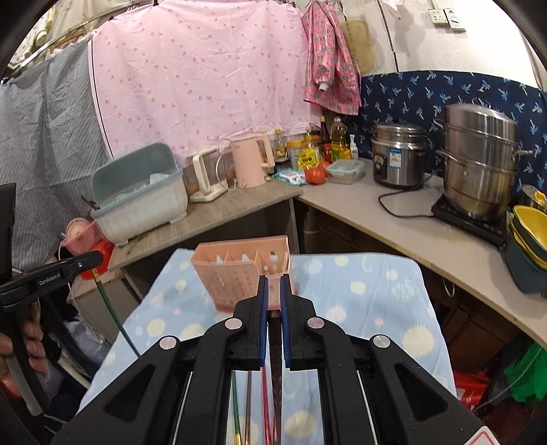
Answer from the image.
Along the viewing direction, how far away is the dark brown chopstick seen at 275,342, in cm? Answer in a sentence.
The depth of the dark brown chopstick seen at 275,342 is 10.7 cm.

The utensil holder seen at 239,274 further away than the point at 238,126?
No

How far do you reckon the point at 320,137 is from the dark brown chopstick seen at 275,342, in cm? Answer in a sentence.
The point at 320,137 and the dark brown chopstick seen at 275,342 sit about 117.9 cm from each other.

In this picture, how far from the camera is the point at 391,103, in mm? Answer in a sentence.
The depth of the point at 391,103 is 822 mm.

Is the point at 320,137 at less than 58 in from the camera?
Yes

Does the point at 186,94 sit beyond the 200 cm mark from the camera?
No

